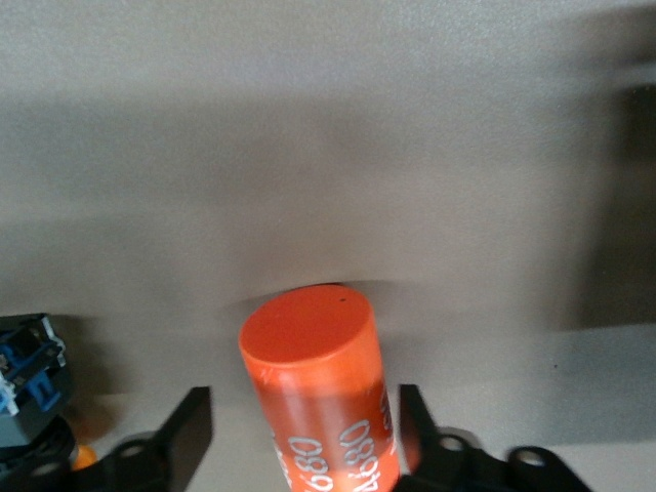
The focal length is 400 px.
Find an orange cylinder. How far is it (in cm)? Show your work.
Position in the image: (309, 342)
Opposite edges: (261, 404), (384, 382)
Apparent size = sqrt((384 - 261)**2 + (404 - 382)**2) = 125 px
True size ~ 4.1 cm
Distance from the camera = focal length * true size / apparent size = 400 * 4.1 / 125 = 13.1 cm
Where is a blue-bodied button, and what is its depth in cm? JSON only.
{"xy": [30, 374], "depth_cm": 14.4}
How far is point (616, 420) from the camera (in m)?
0.188
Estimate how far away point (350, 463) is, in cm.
13.1
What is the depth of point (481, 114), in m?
0.129
